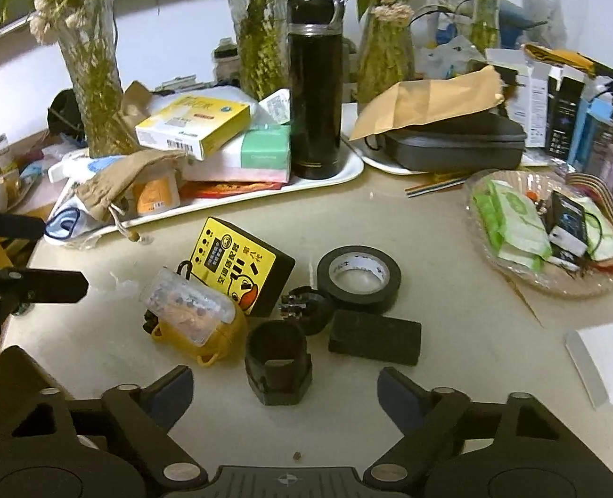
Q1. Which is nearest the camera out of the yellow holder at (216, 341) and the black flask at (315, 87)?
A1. I'd say the yellow holder.

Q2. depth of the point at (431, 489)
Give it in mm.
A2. The depth is 47 millimeters.

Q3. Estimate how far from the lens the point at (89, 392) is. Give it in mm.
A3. That's 226 millimeters.

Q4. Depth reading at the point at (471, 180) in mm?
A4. The point at (471, 180) sits about 403 millimeters away.

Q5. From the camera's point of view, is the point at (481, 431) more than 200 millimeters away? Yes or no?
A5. No

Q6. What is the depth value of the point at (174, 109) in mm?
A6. Close to 415 millimeters.

